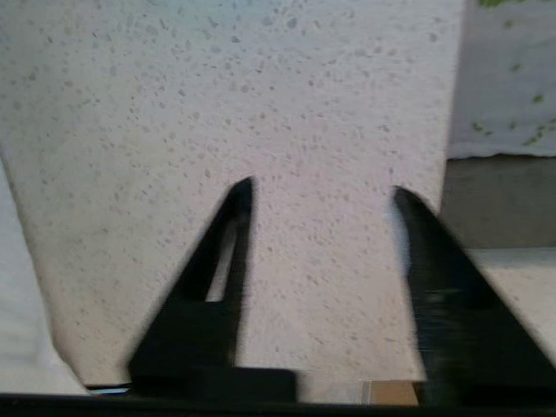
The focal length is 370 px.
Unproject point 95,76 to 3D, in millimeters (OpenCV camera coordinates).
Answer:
(-93, -68, 193)

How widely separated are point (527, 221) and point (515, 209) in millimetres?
21

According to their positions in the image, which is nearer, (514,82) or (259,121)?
(259,121)

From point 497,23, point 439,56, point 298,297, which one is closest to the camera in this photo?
point 439,56

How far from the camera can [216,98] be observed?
0.195 m

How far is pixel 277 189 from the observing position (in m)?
0.211

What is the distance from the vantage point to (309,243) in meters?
0.222

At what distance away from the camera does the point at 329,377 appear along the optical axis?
26.5 cm

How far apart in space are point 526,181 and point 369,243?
23.4cm

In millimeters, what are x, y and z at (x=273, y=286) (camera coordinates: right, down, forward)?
(-3, 50, 235)

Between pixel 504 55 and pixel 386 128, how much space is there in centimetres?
27.0

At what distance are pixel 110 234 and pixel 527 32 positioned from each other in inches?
16.53

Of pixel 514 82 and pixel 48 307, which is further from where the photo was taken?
pixel 514 82

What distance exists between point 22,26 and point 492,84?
1.317 ft

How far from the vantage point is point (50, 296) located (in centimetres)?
23.9

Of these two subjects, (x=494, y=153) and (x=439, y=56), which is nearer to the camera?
(x=439, y=56)

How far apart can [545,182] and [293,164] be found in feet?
0.948

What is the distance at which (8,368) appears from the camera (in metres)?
0.267

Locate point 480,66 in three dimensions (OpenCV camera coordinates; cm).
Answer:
(20.9, -14.6, 37.6)

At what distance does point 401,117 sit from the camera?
0.193 meters

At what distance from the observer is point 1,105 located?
19.9 cm

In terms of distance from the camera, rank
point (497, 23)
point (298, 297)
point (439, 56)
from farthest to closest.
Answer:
1. point (497, 23)
2. point (298, 297)
3. point (439, 56)

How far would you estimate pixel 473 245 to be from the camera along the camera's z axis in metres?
0.257
